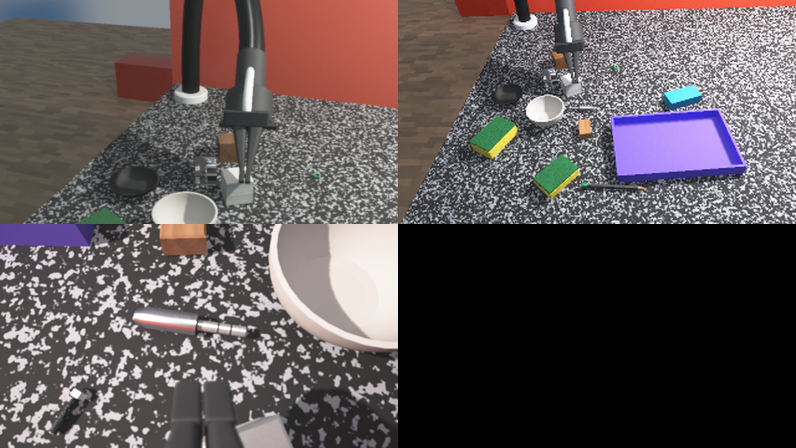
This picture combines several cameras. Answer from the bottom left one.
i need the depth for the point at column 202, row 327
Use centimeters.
Roughly 15.0 centimeters.
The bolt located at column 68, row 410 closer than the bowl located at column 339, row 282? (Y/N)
Y.
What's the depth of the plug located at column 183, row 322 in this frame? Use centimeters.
Roughly 14.7 centimeters.
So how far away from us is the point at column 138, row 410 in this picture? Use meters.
Roughly 0.143 meters.
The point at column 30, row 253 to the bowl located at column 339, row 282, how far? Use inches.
Roughly 8.4 inches.
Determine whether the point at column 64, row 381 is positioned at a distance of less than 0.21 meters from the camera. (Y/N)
Y.
